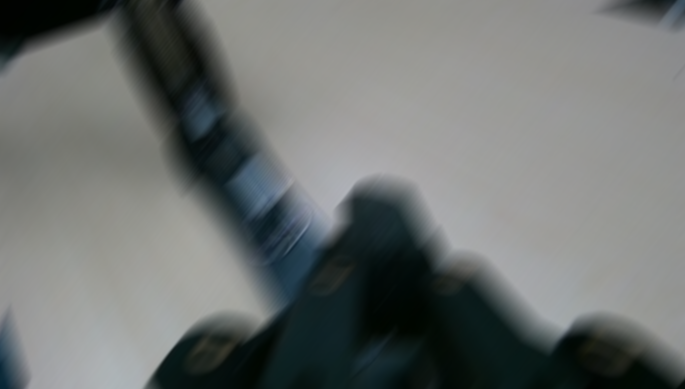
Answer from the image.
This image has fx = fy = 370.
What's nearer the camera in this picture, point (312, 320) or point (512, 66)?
Point (312, 320), by the look of it.
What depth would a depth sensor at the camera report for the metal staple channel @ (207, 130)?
The depth is 232 millimeters.
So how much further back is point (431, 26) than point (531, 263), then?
Roughly 184 millimeters.
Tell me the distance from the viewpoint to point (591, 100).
Point (591, 100) sits about 297 millimeters away.
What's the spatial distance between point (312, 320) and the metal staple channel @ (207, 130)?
Looks like 198 millimeters.
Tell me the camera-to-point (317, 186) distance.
I'd say 252 millimeters.
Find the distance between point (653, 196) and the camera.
231 millimeters or so.
